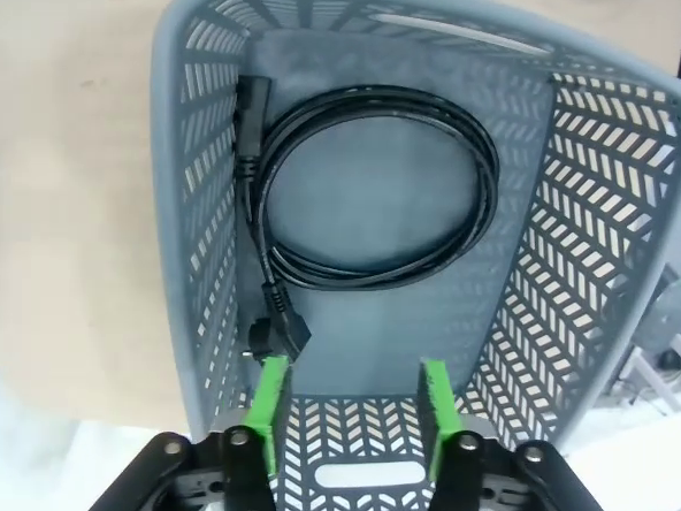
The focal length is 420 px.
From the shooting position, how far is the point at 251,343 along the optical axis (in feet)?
0.919

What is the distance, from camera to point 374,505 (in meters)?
0.259

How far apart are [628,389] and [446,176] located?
2.223 metres

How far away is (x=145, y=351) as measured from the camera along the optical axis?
1.025ft

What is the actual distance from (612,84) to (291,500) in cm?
32.8

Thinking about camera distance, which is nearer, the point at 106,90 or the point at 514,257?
the point at 106,90

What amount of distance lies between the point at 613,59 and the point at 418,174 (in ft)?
0.499

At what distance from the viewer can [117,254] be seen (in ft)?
0.885

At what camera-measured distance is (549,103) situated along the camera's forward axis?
0.243 meters

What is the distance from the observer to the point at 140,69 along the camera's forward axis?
21.4 cm

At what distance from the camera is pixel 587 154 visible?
0.215 m

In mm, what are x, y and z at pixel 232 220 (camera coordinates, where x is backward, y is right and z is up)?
(-253, -67, 22)

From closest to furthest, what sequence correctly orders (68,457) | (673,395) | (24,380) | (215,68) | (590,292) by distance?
(215,68), (590,292), (24,380), (68,457), (673,395)

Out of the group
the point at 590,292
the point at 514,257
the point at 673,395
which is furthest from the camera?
the point at 673,395

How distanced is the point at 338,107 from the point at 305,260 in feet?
0.339

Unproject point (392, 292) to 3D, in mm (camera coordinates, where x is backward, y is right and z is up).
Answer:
(-301, 38, -27)

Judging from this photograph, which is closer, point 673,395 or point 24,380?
point 24,380

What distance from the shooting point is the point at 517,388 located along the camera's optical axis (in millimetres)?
279

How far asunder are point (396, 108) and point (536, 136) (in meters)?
0.104

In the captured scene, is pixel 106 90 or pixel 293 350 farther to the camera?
pixel 293 350

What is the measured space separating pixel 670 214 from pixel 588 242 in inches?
2.51

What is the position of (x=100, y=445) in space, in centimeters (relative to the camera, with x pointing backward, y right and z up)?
(-114.4, -81.1, -63.3)

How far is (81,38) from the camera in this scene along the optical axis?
0.198 meters
